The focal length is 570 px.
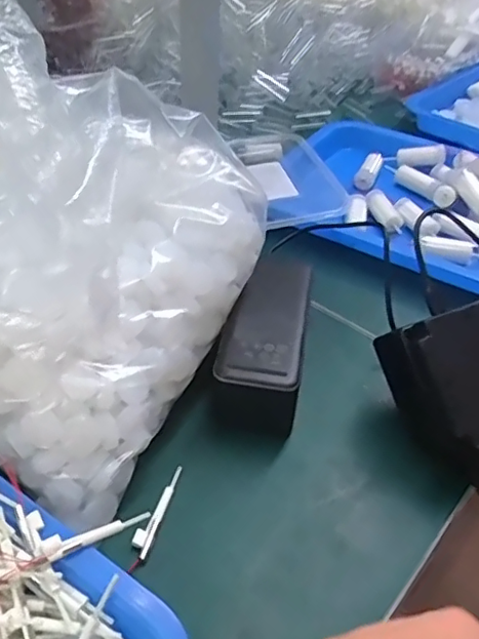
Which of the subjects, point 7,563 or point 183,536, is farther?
point 183,536

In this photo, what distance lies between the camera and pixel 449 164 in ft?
2.066

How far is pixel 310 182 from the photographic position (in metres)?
0.553

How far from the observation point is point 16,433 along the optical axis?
30.5cm

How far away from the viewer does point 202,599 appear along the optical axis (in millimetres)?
307

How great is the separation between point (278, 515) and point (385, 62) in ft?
2.234

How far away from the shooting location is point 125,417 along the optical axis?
32.2cm

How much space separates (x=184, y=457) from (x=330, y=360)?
140mm

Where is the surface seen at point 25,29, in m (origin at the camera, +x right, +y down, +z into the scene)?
(-0.108, -0.146, 0.282)

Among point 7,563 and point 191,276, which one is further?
point 191,276

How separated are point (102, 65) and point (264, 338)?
0.608 m

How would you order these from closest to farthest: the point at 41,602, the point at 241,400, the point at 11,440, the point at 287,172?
the point at 41,602
the point at 11,440
the point at 241,400
the point at 287,172

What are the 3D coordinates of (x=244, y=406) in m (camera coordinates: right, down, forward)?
(0.003, 0.057, 0.381)

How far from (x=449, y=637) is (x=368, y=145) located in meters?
0.566

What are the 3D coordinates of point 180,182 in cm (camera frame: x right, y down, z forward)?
(-4.0, -9.2, 38.1)

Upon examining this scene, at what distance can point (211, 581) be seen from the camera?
1.030 feet

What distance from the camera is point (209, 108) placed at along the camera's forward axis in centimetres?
67.4

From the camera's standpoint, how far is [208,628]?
296mm

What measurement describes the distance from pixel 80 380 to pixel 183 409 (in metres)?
0.084

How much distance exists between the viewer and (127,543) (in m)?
0.318

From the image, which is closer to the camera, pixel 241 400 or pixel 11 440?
pixel 11 440

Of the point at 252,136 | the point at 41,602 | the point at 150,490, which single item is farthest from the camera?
the point at 252,136

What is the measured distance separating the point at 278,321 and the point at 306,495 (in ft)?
0.364
